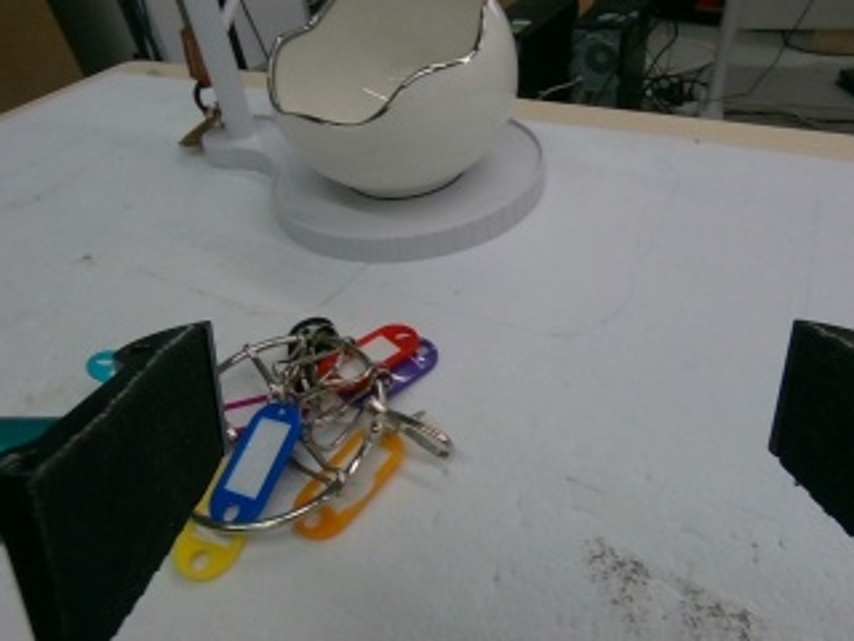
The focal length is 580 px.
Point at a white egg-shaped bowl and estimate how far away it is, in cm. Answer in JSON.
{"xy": [358, 81], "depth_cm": 35.4}
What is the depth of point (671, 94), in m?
1.889
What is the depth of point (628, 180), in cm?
34.0
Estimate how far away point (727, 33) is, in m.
1.512
